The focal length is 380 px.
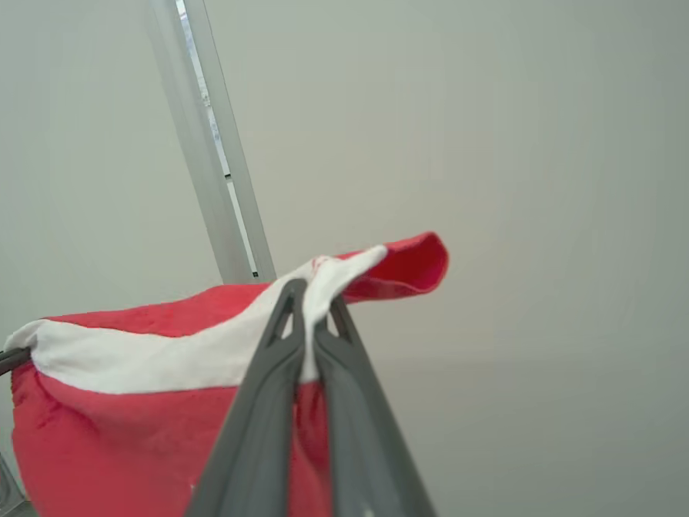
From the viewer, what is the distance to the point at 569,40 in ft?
0.976

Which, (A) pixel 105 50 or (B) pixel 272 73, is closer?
(B) pixel 272 73

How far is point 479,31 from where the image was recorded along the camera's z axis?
315mm

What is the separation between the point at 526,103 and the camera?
0.319 m

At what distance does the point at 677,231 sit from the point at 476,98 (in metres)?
0.181

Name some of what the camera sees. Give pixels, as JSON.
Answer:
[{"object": "garment", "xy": [126, 438]}]

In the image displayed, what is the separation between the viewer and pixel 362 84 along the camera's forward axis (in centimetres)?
35.9

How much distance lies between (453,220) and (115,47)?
45.7 centimetres

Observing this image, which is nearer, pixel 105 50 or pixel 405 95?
pixel 405 95

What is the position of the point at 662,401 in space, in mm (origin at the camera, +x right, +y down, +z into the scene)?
(268, 122, 346)

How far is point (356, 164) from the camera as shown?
38.4 cm

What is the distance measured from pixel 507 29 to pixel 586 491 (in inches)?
16.97

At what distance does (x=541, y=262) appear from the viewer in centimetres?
35.0

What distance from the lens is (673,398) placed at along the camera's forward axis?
13.47 inches

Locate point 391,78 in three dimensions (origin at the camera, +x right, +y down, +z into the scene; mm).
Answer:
(42, -162, 348)

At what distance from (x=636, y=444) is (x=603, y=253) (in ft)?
0.596

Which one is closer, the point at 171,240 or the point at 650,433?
the point at 650,433

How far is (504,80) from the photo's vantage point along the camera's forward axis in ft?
1.049
